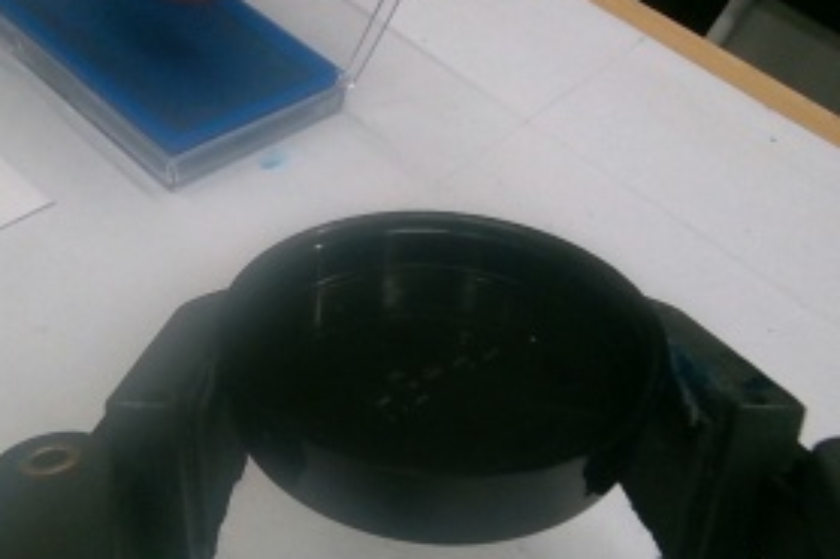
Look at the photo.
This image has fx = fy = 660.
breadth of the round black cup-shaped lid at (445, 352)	58 millimetres.
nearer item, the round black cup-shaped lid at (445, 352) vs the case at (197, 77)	The round black cup-shaped lid.
